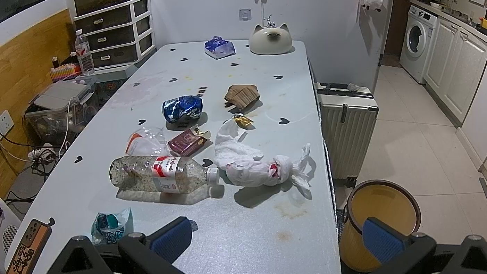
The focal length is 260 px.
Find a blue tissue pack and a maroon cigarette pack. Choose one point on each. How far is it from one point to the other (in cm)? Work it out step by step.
Blue tissue pack: at (219, 47), depth ≈ 94.3 cm
Maroon cigarette pack: at (189, 141), depth ≈ 55.8 cm
Difference in the image plane ≈ 40.1 cm
Depth difference = 94.3 - 55.8 = 38.5 cm
Distance = sqrt(difference in the image plane^2 + depth difference^2) = sqrt(40.1^2 + 38.5^2) = 55.6 cm
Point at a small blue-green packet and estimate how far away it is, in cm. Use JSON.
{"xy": [111, 225], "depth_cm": 34.3}
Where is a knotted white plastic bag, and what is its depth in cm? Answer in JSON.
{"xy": [259, 171], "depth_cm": 45.4}
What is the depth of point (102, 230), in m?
0.340
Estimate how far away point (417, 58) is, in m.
2.490
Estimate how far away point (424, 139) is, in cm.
183.2
